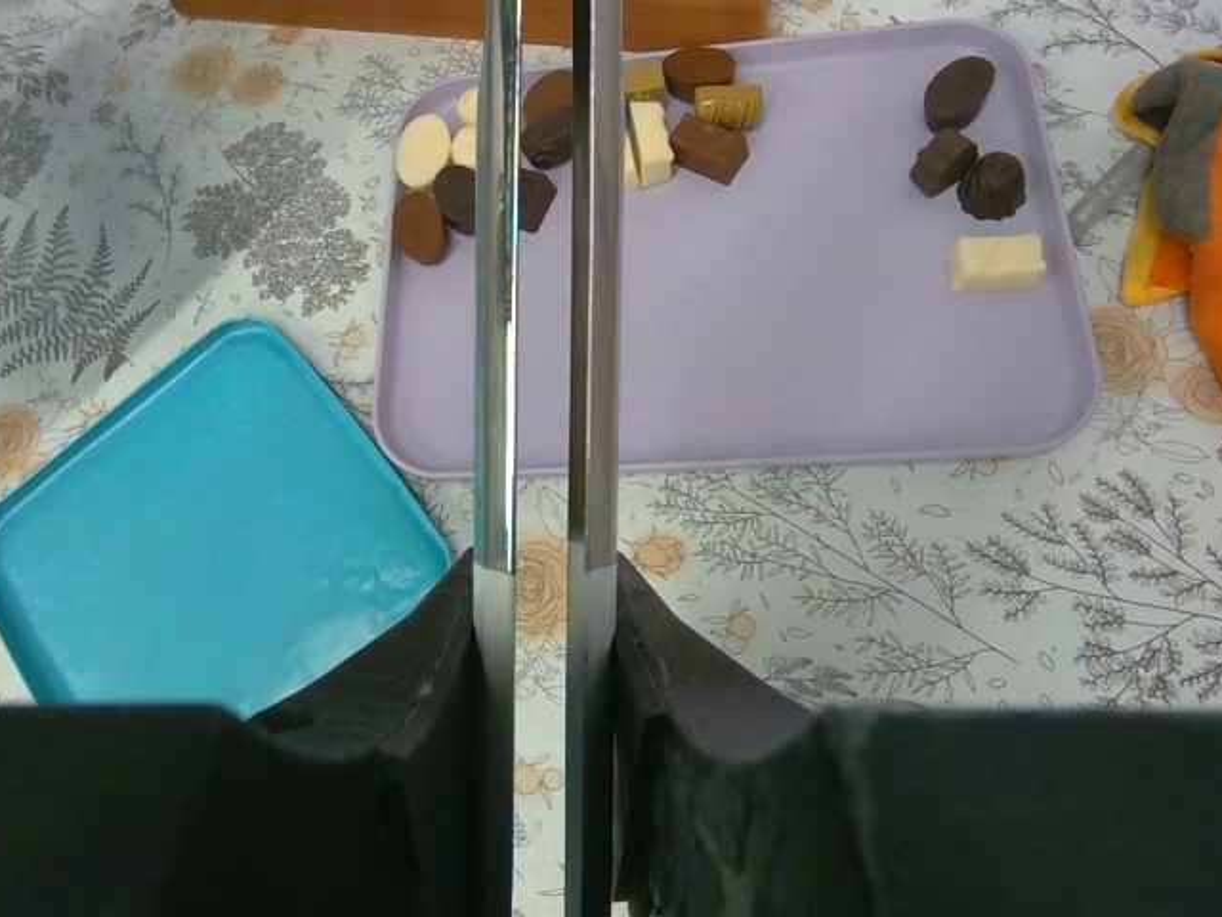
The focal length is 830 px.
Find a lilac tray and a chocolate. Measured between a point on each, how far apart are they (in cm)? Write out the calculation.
Lilac tray: pixel (808, 358), depth ≈ 36.2 cm
Chocolate: pixel (955, 94), depth ≈ 37.3 cm
Difference in the image plane ≈ 14.1 cm
Depth difference = 37.3 - 36.2 = 1.1 cm
Distance = √(difference in the image plane² + depth difference²) = √(14.1² + 1.1²) = 14.1 cm
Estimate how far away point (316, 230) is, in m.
0.430
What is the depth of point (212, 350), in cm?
41.4
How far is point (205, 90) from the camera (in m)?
0.473
